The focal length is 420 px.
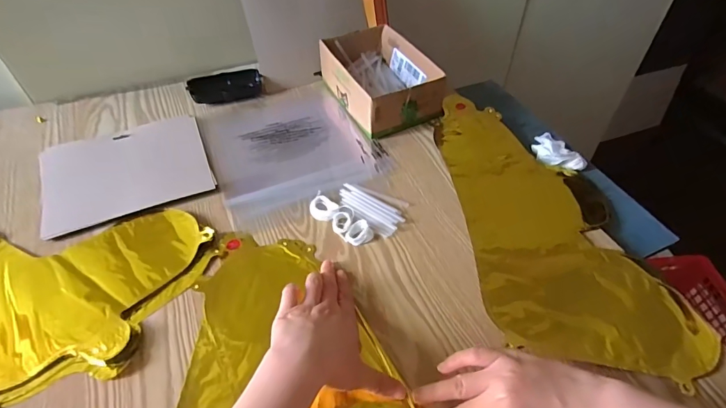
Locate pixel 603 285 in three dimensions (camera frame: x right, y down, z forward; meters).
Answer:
(0.257, 0.087, 0.432)

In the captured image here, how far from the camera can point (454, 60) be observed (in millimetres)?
1011

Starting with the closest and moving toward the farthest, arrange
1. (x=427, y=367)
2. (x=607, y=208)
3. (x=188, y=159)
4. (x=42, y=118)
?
(x=427, y=367) < (x=607, y=208) < (x=188, y=159) < (x=42, y=118)

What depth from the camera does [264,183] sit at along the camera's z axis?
0.565m

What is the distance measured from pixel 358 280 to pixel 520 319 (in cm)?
17.2

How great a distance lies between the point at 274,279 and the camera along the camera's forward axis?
45.1 cm

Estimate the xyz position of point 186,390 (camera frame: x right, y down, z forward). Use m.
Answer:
(-0.157, 0.168, 0.379)

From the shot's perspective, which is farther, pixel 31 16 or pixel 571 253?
pixel 31 16

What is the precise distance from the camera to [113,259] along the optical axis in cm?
47.2

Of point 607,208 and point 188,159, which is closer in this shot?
point 607,208

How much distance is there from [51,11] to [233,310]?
553 mm

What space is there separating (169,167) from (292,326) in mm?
343

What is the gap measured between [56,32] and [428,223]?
2.058 ft

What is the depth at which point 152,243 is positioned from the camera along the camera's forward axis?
19.08 inches

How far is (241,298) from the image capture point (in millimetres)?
435

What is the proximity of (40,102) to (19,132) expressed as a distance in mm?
76

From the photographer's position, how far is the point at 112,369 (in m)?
0.392

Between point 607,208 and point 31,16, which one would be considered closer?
point 607,208

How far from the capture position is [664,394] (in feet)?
1.178

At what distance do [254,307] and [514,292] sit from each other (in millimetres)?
272

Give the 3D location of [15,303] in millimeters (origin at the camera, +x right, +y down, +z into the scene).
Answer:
(-352, 101, 440)

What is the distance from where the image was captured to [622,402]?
0.939 ft

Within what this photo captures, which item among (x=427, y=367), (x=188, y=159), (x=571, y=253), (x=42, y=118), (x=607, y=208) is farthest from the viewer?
(x=42, y=118)
